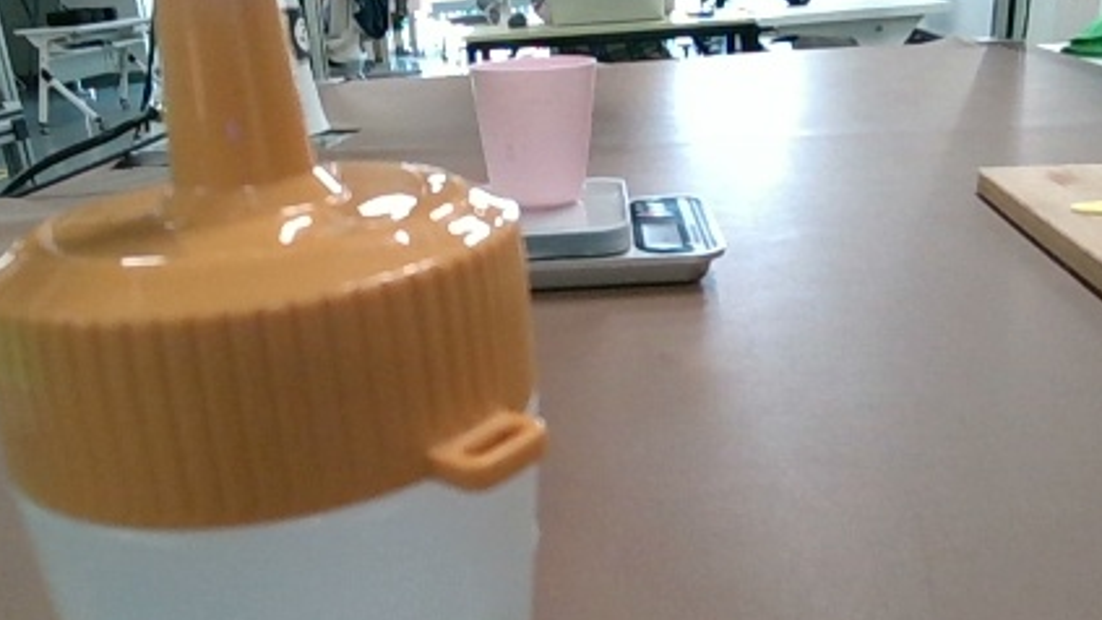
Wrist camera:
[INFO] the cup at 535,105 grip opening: 6.5 cm
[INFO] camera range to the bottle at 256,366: 8.1 cm
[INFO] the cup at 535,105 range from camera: 57.7 cm
